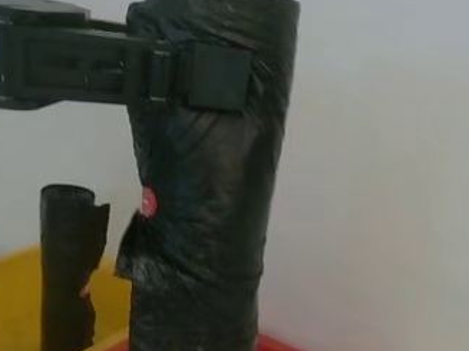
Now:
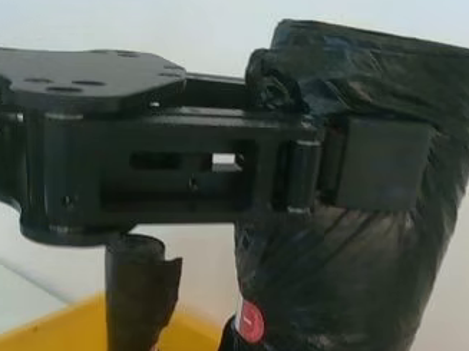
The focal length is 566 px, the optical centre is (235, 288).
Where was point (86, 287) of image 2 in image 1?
[19, 241]
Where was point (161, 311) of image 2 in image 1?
[91, 253]
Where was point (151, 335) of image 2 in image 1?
[82, 276]
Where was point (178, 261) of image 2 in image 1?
[106, 207]
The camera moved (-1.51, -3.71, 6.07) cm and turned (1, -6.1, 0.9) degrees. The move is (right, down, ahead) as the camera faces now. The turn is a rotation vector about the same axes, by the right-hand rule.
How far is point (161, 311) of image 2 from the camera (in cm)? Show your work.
Match in image 1: (91, 253)
Lens distortion: small
Corrected for the turn = (91, 253) rotated by (-1, 6.1, -0.9) degrees = (153, 265)
Parallax in y = 265 - 311 = -46 px
Pixels from centre = 265 - 288 = -23 px
Depth = (focal length · move down - pixels from centre · move ahead) / parallax = (566 · (-3.71) - (-23) · 6.07) / (-46) = (-2099.86 - (-139.61)) / (-46) = -1960.25 / (-46) = 42.6 cm
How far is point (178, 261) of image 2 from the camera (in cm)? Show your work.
Match in image 1: (106, 207)
Lens distortion: small
Corrected for the turn = (106, 207) rotated by (-1, 6.1, -0.9) degrees = (167, 220)
Parallax in y = 220 - 261 = -41 px
Pixels from centre = 220 - 288 = -68 px
Depth = (focal length · move down - pixels from centre · move ahead) / parallax = (566 · (-3.71) - (-68) · 6.07) / (-41) = (-2099.86 - (-412.76)) / (-41) = -1687.1 / (-41) = 41.1 cm
